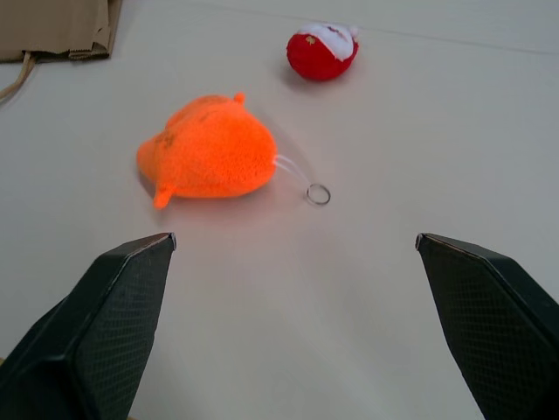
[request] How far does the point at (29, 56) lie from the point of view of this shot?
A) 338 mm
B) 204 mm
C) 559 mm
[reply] A
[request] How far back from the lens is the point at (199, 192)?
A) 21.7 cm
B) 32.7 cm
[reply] A
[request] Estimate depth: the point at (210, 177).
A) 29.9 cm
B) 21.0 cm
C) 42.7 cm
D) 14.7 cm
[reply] B
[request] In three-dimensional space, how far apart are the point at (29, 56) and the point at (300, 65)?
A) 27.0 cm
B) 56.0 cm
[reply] A
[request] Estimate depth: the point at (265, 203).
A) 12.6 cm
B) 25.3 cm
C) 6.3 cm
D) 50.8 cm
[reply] B
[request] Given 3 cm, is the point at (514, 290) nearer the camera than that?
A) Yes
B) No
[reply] B
